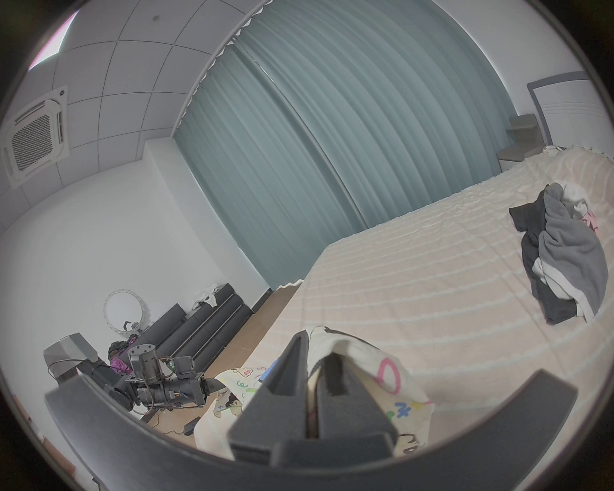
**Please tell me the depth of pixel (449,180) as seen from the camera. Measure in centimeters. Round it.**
96

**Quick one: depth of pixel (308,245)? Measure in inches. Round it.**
71

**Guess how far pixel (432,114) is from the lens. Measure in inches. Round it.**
32

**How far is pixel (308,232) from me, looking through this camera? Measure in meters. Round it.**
1.72

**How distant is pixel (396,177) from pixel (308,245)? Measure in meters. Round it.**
1.10

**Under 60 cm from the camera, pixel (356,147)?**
No

